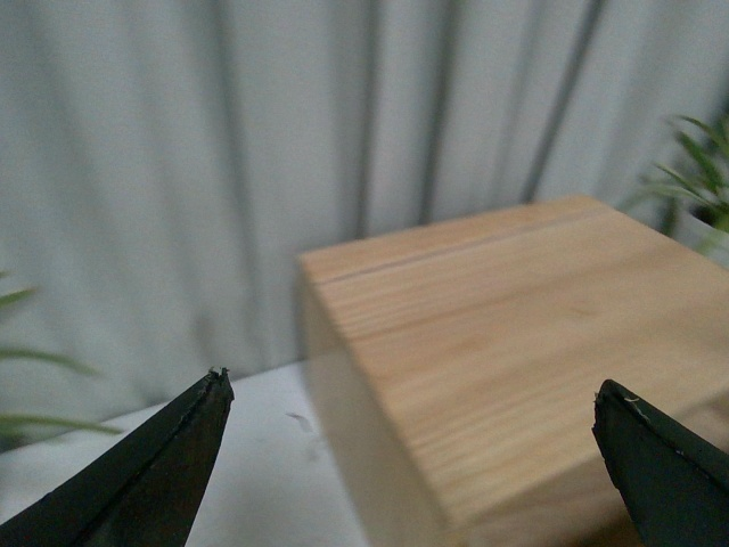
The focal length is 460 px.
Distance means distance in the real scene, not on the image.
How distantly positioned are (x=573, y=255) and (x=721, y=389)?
0.168 meters

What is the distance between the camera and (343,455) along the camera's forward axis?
41.4 cm

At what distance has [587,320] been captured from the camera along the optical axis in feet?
1.124

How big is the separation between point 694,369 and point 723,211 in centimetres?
49.4

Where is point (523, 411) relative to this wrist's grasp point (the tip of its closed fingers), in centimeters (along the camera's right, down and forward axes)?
(8.6, 5.8, 17.0)

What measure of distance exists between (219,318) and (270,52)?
10.62 inches

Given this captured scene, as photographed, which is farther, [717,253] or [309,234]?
[717,253]

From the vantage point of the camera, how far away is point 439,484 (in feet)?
0.763

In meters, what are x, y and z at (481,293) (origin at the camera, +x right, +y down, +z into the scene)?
(0.095, 0.011, 0.369)

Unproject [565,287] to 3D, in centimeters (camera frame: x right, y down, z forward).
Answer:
(16.9, 0.6, 38.0)

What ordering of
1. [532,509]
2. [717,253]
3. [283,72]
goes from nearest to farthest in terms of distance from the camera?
[532,509], [283,72], [717,253]

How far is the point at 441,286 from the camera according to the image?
378mm

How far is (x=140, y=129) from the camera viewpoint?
34.6 centimetres

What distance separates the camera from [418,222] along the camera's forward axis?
1.679ft

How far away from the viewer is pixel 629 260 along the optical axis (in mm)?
418

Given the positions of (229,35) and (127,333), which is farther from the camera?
(127,333)

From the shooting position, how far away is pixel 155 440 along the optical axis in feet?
0.244

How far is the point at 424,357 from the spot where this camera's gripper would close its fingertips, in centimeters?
21.1

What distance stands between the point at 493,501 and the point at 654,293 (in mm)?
250

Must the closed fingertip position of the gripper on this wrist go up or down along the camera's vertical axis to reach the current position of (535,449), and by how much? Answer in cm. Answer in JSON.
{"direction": "down", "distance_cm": 7.2}

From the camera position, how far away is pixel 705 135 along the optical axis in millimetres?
642

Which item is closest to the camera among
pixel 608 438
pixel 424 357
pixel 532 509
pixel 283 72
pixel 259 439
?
pixel 608 438

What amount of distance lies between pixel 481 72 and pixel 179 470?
431 millimetres

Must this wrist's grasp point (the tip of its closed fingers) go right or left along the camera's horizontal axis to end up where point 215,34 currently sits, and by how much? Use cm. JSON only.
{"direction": "left", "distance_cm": 11.8}

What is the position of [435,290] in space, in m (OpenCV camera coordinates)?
(0.059, 0.008, 0.373)

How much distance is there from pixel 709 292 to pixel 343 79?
35.6cm

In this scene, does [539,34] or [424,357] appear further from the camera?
[539,34]
